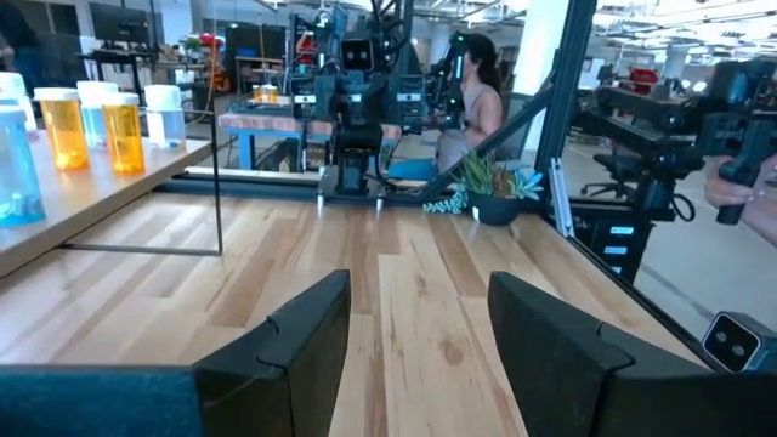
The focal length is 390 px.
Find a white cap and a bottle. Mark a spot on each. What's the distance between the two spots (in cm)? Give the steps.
White cap: pixel (163, 95), depth ≈ 39.2 cm
Bottle: pixel (57, 98), depth ≈ 29.6 cm
Offset in the image plane ≈ 4.2 cm
Depth offset = 39.2 − 29.6 = 9.6 cm
Total distance = √(offset in the image plane² + depth offset²) = √(4.2² + 9.6²) = 10.5 cm
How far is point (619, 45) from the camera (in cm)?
366.3
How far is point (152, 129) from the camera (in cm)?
39.7
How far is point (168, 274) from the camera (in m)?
0.457
